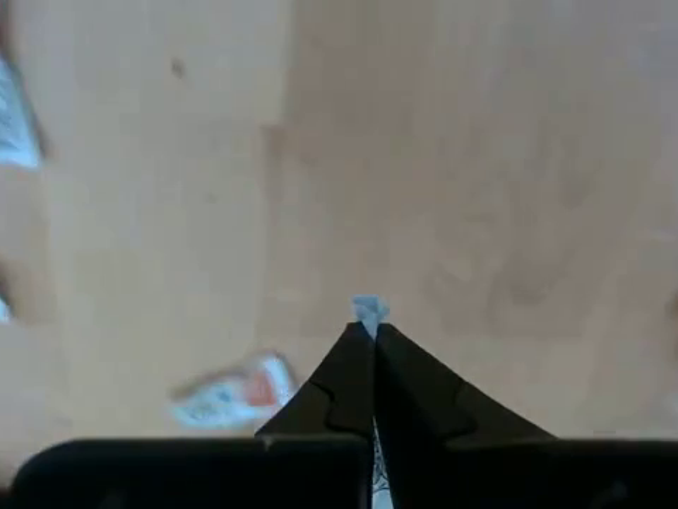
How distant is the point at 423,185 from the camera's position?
0.572ft

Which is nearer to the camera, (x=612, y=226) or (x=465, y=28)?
(x=465, y=28)

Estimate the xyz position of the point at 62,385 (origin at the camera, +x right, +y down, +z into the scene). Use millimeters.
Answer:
(-136, 64, 219)

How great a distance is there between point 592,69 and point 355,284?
4.58 inches

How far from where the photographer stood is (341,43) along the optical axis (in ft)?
0.50

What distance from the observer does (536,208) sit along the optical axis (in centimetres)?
17.9

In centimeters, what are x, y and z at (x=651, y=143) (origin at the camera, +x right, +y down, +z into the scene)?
(11.4, -4.0, 16.9)

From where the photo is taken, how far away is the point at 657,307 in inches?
7.86

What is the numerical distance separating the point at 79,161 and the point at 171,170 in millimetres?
34

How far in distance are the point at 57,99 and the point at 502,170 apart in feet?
0.53

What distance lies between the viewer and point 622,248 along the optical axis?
187 millimetres

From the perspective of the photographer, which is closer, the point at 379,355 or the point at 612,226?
the point at 379,355

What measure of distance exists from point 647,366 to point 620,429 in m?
0.04

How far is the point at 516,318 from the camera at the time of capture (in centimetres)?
20.1

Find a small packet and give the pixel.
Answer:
(366, 308)

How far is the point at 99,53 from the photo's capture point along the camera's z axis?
151mm

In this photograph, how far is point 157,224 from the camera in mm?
180

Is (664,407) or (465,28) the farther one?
(664,407)
